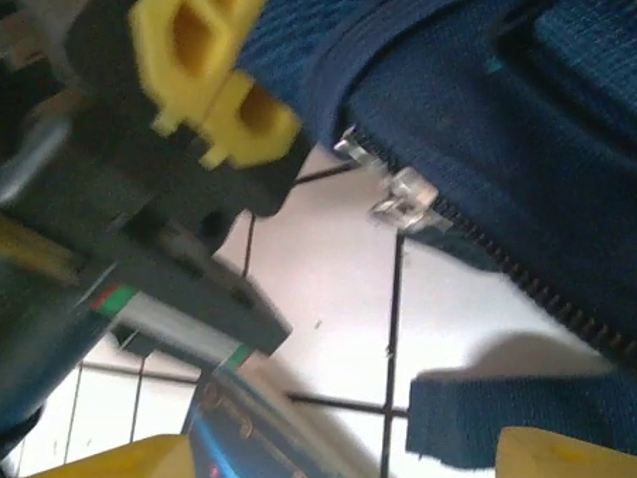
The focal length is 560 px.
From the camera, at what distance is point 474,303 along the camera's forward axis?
0.605 feet

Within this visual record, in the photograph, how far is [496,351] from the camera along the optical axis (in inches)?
6.88

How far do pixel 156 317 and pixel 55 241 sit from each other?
0.079ft

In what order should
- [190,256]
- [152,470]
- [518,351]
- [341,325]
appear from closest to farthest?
[152,470], [190,256], [518,351], [341,325]

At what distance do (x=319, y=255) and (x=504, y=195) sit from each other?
17.5cm

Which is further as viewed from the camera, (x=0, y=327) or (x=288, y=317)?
(x=288, y=317)

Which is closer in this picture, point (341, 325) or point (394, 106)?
point (394, 106)

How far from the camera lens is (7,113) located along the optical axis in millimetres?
92

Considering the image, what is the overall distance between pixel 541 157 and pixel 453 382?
0.121 m

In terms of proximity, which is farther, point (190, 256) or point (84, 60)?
point (190, 256)

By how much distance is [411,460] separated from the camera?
0.188 metres

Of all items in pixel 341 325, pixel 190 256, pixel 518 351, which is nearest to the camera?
pixel 190 256

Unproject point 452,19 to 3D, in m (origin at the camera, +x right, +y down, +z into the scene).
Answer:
(0.020, -0.033, 0.085)

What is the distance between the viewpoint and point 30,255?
0.302 ft

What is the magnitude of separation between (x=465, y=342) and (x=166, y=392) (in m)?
0.198

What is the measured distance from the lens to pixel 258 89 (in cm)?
10.5

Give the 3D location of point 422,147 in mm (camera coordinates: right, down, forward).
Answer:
(15, -13, 80)

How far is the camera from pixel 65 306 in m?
0.099

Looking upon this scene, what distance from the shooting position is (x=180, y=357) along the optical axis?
12.1cm

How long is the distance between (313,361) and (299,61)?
0.528 feet

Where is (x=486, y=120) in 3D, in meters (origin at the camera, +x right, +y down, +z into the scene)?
(0.024, -0.017, 0.078)

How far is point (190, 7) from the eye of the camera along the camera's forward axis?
9.2 cm

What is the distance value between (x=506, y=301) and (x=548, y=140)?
0.110 m
